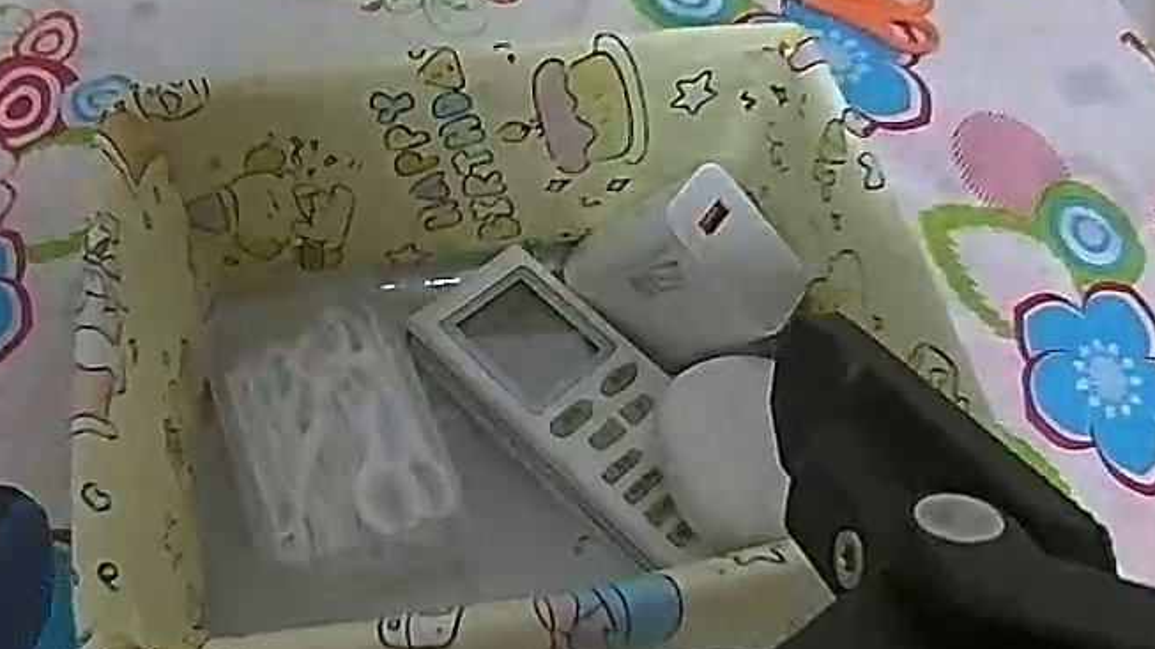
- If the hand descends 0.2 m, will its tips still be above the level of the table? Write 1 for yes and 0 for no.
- 0
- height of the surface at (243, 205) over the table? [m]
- approx. 0.056 m
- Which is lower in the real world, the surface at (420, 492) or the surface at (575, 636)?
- the surface at (420, 492)
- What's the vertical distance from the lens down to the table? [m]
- approx. 0.296 m
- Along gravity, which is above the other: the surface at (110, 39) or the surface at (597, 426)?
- the surface at (597, 426)
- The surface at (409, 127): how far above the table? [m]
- approx. 0.079 m
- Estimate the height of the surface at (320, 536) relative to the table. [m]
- approx. 0.023 m
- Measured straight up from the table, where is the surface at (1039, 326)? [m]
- approx. 0.000 m
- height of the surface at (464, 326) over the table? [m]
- approx. 0.028 m
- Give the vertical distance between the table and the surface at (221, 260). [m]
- approx. 0.034 m
